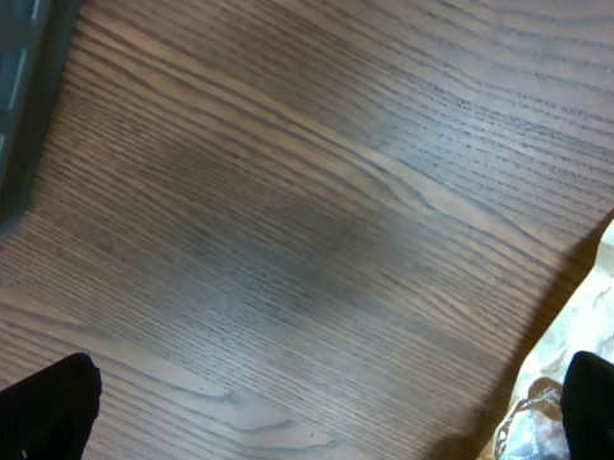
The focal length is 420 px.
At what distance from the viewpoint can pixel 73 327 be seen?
241 millimetres

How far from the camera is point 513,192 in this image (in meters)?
0.20

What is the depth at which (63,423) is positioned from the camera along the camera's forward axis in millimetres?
86

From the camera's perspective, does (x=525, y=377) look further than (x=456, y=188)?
No

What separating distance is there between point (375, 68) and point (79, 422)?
17.7cm

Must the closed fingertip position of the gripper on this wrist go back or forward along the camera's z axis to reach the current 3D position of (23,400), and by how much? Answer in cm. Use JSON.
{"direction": "back", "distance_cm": 2.0}

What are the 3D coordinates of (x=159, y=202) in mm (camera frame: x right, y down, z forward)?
(-77, -14, 218)

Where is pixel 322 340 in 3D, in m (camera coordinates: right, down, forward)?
(0.009, 0.062, 0.231)

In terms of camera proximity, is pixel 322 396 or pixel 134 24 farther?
pixel 322 396

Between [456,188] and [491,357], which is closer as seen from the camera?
[456,188]

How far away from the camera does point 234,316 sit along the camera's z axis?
0.759 ft

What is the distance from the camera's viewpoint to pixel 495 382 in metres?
0.23

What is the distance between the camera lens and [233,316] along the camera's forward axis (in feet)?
0.76

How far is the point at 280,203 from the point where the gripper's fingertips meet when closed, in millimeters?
128

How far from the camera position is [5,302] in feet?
0.79

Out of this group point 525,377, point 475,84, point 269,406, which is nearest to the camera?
point 525,377

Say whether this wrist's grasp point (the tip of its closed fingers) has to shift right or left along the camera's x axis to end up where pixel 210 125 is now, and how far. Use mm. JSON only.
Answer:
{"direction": "left", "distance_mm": 49}

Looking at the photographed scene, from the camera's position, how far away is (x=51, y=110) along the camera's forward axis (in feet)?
0.69

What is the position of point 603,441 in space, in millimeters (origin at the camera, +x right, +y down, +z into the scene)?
(50, 36, 68)

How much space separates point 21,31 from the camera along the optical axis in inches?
6.50

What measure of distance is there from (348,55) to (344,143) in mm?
41

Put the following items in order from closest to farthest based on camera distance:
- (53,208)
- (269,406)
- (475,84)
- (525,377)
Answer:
1. (525,377)
2. (475,84)
3. (53,208)
4. (269,406)

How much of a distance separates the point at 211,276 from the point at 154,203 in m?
0.05

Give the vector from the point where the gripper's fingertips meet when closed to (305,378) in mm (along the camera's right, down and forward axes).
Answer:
(-3, 52, 143)

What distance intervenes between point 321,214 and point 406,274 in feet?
0.18

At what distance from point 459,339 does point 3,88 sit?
24.2cm

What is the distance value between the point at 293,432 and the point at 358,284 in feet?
0.34
